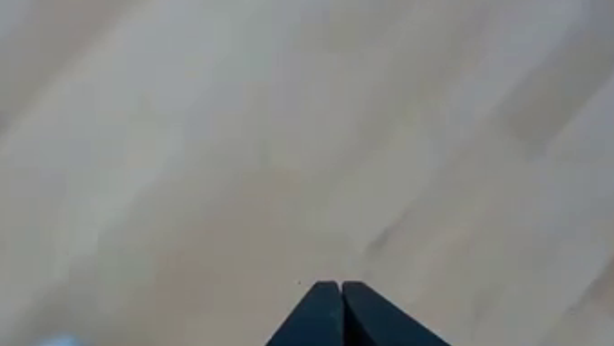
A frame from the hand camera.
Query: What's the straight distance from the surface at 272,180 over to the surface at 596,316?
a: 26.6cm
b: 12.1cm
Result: a
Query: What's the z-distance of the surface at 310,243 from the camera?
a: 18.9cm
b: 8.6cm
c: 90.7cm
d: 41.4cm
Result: d
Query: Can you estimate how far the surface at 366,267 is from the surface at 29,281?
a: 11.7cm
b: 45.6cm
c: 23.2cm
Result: c
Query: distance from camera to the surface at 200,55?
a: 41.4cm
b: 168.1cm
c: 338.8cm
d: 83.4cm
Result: a
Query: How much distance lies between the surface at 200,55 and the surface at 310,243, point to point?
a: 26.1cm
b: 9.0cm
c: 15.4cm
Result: c
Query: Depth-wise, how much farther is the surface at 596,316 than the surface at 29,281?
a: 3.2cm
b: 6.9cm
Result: b
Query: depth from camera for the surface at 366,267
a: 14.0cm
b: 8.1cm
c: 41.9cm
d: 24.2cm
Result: c
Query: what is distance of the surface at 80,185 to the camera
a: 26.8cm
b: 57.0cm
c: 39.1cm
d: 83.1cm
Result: c
